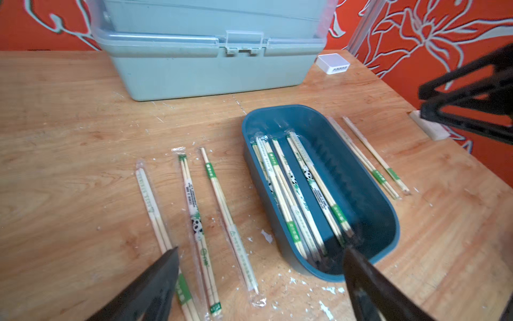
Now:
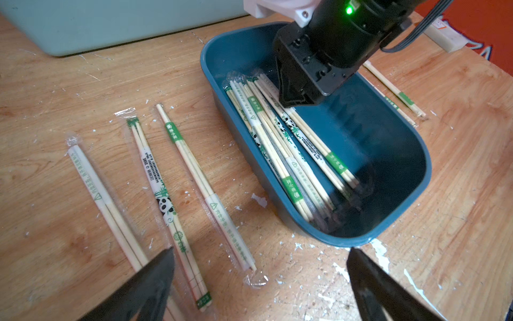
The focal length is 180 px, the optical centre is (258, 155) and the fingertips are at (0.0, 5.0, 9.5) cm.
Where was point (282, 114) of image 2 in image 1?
[293, 170]
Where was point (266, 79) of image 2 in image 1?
[284, 140]
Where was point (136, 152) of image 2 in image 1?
[181, 181]
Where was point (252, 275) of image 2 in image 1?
[254, 296]
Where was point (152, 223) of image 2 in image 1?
[185, 238]
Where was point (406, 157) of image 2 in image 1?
[384, 222]
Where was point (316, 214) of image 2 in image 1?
[309, 256]
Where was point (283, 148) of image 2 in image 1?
[290, 197]
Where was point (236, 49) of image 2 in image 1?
[266, 118]
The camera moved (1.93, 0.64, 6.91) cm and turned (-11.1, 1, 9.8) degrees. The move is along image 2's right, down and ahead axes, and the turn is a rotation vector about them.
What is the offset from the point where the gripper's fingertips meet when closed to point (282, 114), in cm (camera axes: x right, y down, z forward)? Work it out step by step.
Same point in image 1: (293, 170)
Lens distortion: small, but non-square pixels can throw off triangulation
Estimated depth ≈ 24.3 cm
Right of the camera ≈ 3.2 cm
Down from the camera ≈ -5.2 cm
Offset = (right, down, depth) − fingertips = (3.2, -5.2, 24.3) − (0.0, 5.0, 9.5) = (3.2, -10.2, 14.8) cm
Is that point where the fingertips would close? no
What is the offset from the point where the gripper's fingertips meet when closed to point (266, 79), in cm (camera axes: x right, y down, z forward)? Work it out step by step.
Same point in image 1: (284, 140)
Lens distortion: small, but non-square pixels can throw off triangulation
Estimated depth ≈ 27.0 cm
Right of the camera ≈ 1.2 cm
Down from the camera ≈ -10.8 cm
Offset = (right, down, depth) − fingertips = (1.2, -10.8, 27.0) − (0.0, 5.0, 9.5) = (1.2, -15.8, 17.5) cm
Is that point where the fingertips would close? no
